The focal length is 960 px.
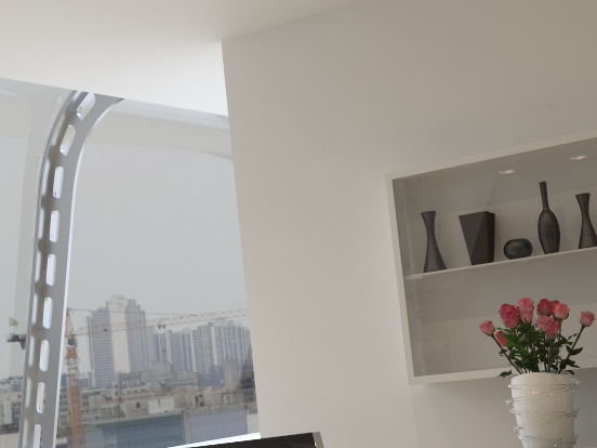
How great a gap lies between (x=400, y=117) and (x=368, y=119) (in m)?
0.16

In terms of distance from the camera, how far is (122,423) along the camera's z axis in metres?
7.29

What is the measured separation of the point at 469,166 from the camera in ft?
13.1

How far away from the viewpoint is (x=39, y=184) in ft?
21.7

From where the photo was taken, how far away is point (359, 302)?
4386mm

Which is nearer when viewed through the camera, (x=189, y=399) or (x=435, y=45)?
(x=435, y=45)

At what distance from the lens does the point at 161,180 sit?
7.32 metres

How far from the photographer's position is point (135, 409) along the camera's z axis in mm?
7369

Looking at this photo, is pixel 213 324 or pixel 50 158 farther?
pixel 213 324

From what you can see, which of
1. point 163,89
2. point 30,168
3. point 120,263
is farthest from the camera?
point 120,263

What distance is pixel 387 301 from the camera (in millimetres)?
4311

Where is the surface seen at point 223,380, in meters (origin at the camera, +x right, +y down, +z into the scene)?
(-0.63, 1.31, 7.99)

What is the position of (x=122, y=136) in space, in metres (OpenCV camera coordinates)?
(-1.24, -0.61, 6.91)

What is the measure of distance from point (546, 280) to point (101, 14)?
2.29 metres

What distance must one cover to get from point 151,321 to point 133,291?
308mm

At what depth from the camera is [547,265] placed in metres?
3.78

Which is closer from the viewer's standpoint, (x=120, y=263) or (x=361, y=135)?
(x=361, y=135)

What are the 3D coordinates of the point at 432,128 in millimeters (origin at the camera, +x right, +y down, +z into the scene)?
(594, -424, 4270)

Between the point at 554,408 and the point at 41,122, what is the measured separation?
167 inches

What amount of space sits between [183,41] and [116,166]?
2333mm

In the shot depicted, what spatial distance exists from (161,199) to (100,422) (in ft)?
5.68

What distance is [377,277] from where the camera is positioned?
14.3 feet

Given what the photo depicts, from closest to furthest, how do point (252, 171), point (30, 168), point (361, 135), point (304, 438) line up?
1. point (304, 438)
2. point (361, 135)
3. point (252, 171)
4. point (30, 168)
